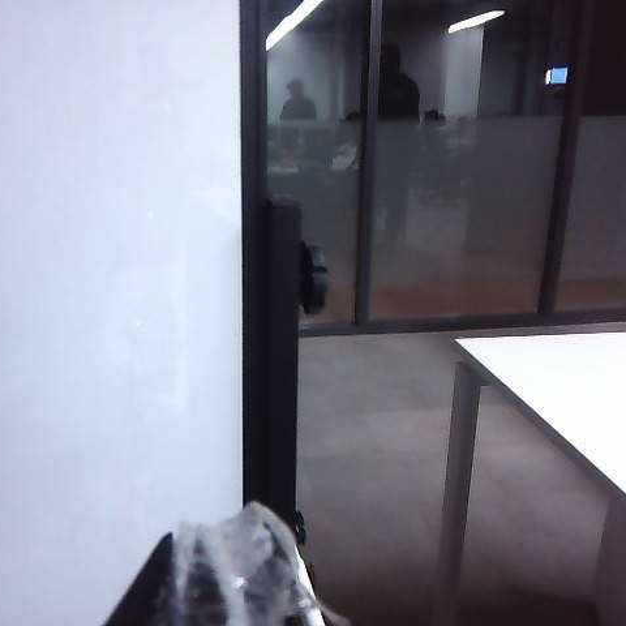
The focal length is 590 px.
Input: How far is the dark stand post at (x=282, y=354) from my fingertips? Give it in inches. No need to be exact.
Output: Around 12 inches.
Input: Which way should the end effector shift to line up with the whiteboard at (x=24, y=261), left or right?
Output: Left.
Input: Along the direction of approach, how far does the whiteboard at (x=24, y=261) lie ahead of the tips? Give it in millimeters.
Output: Around 274 millimeters.
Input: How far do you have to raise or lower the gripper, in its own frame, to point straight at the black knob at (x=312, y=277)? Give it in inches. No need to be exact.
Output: Down: 4 inches.
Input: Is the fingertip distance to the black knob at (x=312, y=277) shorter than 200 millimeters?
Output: No.
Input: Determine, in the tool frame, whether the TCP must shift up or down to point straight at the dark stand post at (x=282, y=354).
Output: Down.
